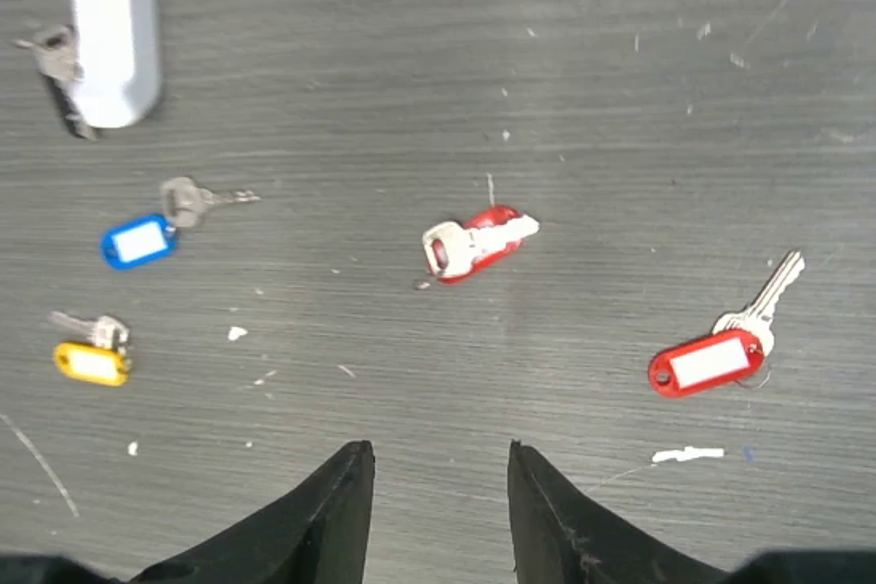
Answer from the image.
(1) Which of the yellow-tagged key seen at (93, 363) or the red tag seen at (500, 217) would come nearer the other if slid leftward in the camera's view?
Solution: The red tag.
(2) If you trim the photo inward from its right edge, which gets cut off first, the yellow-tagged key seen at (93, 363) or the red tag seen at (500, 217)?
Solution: The red tag.
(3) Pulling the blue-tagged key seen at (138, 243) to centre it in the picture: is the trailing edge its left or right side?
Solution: Left.
